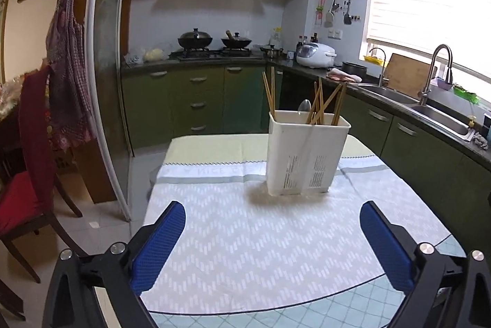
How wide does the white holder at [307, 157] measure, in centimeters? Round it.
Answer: 14 cm
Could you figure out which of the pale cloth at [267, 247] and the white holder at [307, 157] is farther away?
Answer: The white holder
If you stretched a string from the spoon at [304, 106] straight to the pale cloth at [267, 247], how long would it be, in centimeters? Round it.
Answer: 26 cm
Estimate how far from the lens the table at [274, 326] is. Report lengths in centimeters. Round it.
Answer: 19 cm
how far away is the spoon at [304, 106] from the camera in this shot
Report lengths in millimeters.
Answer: 403 mm
